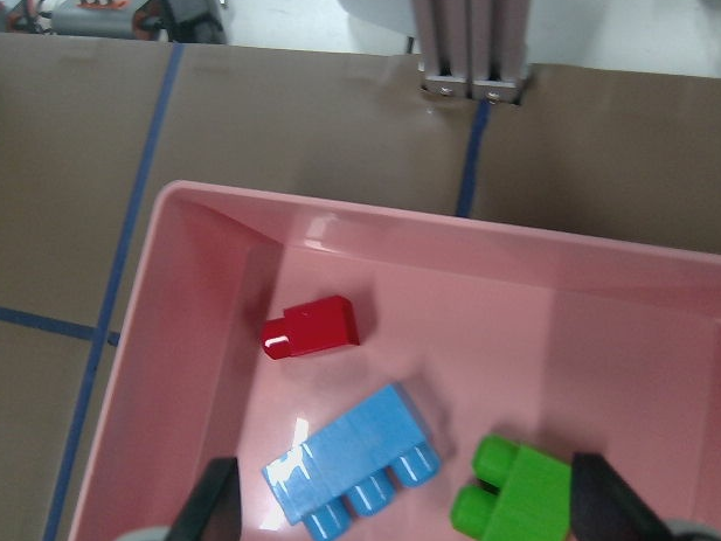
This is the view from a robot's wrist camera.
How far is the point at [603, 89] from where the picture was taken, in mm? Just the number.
354
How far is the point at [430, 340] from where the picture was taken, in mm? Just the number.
351
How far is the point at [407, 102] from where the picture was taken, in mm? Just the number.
383
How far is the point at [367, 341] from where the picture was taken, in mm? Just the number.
360
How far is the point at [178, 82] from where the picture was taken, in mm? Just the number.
429
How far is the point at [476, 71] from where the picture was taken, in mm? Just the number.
339
